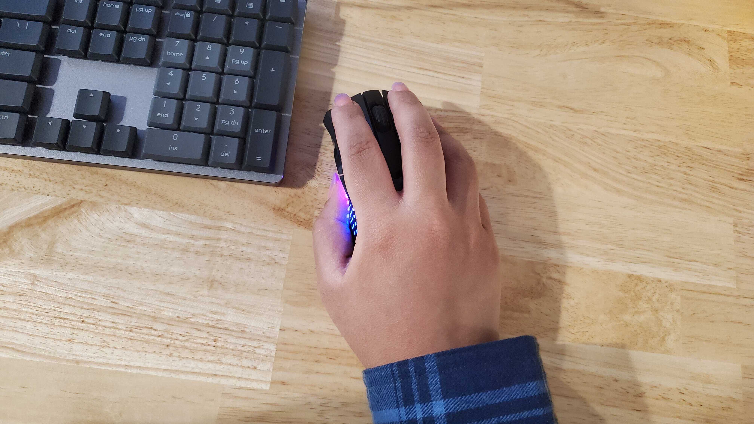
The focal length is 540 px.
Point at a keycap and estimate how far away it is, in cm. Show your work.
Position in the image: (176, 146)
Opposite edges: (144, 143), (208, 149)
Size in pixels = sqrt((208 - 144)^2 + (149 - 143)^2) = 64 px
Actual size ≈ 3.7 cm
Distance from the camera = focal length * actual size / size in pixels = 540 * 3.7 / 64 = 31.2 cm
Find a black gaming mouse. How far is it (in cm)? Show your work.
Position in the image: (381, 133)
Opposite edges: (355, 238), (376, 90)
Size in pixels = sqrt((376 - 355)^2 + (238 - 90)^2) = 149 px
Actual size ≈ 8.4 cm
Distance from the camera = focal length * actual size / size in pixels = 540 * 8.4 / 149 = 30.4 cm
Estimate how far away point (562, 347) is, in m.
0.319
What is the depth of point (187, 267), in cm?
31.7
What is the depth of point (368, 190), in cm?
28.7
